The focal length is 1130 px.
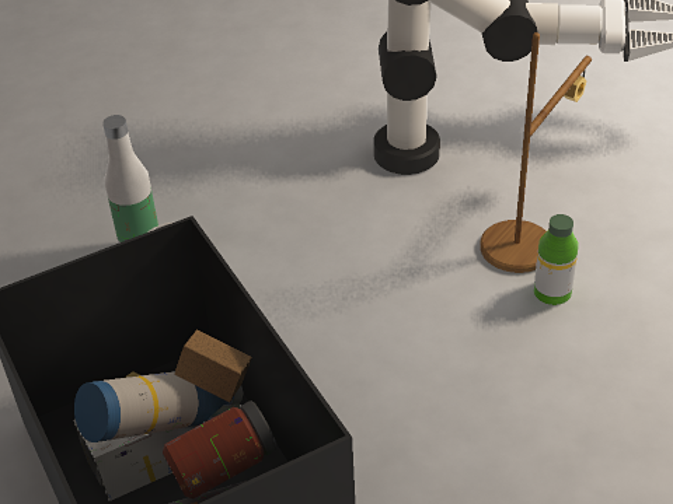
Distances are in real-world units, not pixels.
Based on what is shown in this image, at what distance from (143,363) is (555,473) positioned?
523 mm

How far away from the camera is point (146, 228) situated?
1543 mm

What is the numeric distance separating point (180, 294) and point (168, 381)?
0.216m

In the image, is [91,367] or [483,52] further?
[483,52]

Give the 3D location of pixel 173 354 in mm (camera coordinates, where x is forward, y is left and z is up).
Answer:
(1439, 209, -132)

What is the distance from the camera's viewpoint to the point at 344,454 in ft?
3.551

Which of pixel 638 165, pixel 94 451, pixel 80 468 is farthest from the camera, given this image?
pixel 638 165

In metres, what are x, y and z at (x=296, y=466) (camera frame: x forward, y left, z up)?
(1.056, 0.038, -0.202)

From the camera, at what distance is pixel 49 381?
4.458 ft

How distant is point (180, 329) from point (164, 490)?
0.707 feet

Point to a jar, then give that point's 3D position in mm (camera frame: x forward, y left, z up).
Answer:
(219,450), at (1109, 116, -196)

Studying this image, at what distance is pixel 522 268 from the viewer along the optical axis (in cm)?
153.5

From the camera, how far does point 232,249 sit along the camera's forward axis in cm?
160.2

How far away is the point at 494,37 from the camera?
1.605 m

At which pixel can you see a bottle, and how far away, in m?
(143, 406), 1.146 m

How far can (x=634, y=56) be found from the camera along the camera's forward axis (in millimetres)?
1603

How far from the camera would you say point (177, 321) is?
4.615 feet

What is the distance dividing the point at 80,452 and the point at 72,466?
0.071 feet
